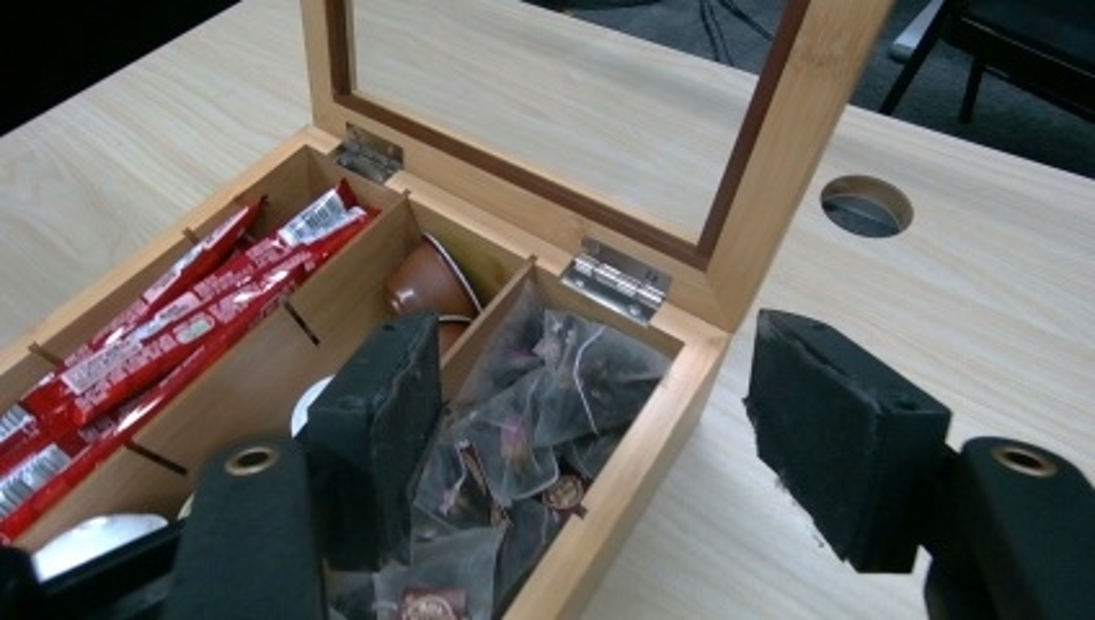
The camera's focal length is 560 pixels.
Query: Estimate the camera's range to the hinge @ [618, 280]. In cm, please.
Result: 21.3cm.
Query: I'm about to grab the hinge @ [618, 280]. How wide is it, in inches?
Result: 0.8in.
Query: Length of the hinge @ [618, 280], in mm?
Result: 37mm.
